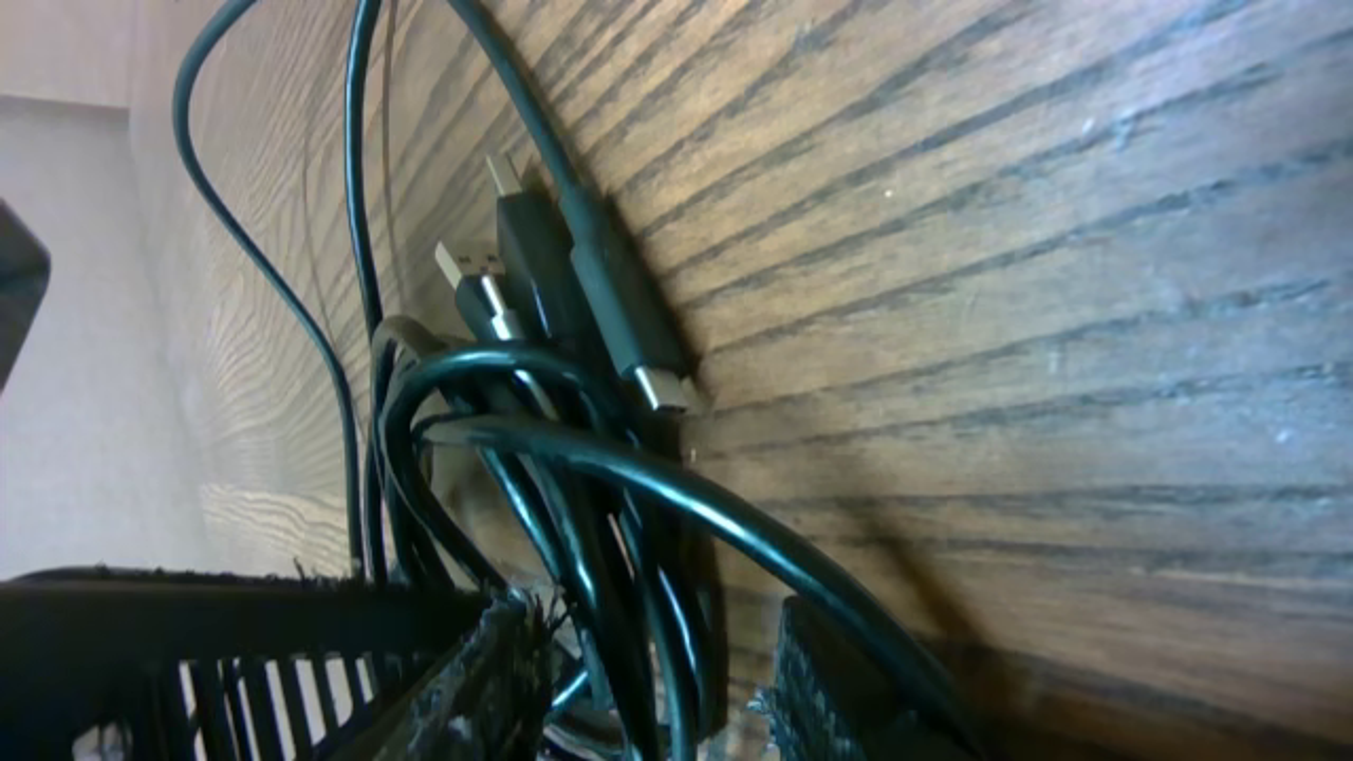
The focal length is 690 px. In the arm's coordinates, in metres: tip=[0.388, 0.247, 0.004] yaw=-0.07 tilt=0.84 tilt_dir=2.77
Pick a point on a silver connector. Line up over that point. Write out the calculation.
Silver connector: pixel (660, 383)
Where the gripper would land: (741, 591)
Offset right in the picture ≈ -0.011 m
Offset up in the picture ≈ 0.031 m
Picture right, in the arm's axes = (cos(yaw), sin(yaw)) = (cos(-0.07), sin(-0.07)) = (0.998, -0.070)
Picture up, in the arm's axes = (-sin(yaw), cos(yaw)) = (0.070, 0.998)
Move = offset right × picture right + offset up × picture up = -0.011 × (0.998, -0.070) + 0.031 × (0.070, 0.998) = (-0.009, 0.032) m
Target = tip + move = (0.388, 0.247) + (-0.009, 0.032) = (0.379, 0.279) m
Length of the move = √((-0.009)² + 0.032²) = 0.033 m
Lined up already (within 0.02 m)? 0.033 ≥ 0.02, so no
